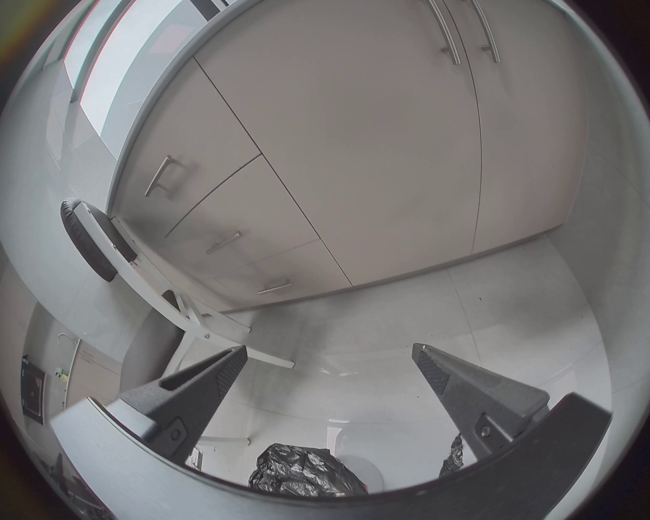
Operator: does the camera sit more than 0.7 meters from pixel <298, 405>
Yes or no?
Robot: No.
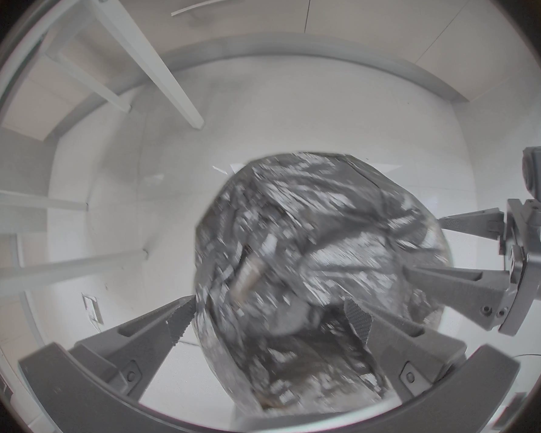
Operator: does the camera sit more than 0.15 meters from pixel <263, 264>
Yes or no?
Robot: No.
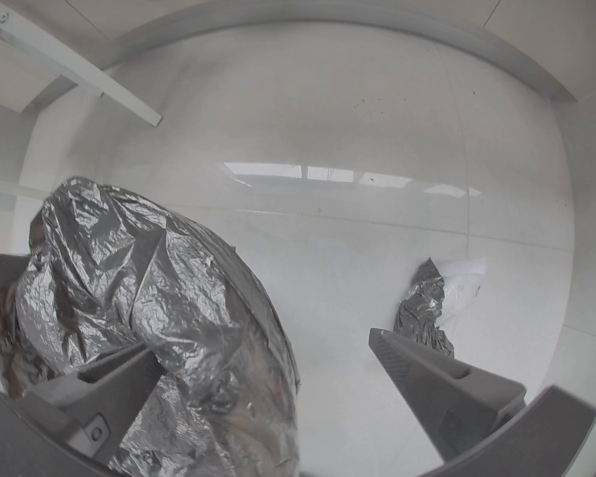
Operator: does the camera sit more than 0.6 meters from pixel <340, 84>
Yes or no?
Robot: No.
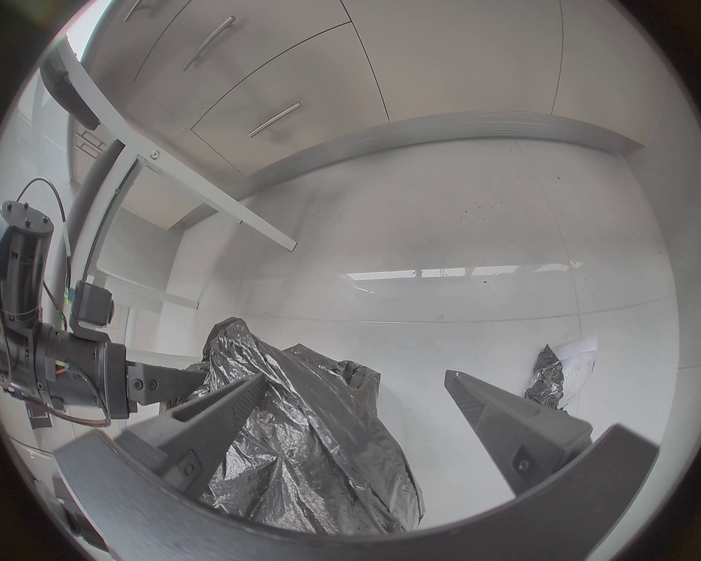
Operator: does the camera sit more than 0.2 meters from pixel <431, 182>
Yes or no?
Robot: Yes.
